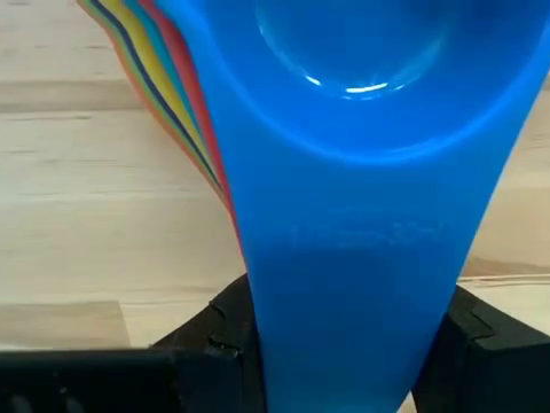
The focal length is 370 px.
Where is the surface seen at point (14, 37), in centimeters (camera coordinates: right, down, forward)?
(-8.2, -5.3, 12.1)

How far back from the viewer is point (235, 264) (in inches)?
6.43

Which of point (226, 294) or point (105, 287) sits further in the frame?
point (105, 287)

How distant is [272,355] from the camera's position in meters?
0.075

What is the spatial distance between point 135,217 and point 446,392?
0.126 metres

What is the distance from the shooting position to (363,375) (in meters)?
0.081

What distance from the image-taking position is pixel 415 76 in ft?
0.212

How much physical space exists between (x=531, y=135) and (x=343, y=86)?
0.111 metres

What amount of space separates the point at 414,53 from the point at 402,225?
1.19 inches

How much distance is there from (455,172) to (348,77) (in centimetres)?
2.5

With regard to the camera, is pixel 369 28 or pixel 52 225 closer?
pixel 369 28

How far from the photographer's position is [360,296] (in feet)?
0.228

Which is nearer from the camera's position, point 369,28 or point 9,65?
point 369,28

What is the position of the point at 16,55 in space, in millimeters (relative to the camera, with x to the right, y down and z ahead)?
(-83, -48, 124)

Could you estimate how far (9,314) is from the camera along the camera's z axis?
176mm

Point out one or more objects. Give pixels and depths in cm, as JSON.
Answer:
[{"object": "blue handle", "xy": [354, 275], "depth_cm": 6.7}]

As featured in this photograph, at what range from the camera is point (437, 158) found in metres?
0.059

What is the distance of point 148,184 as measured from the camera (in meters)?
0.145
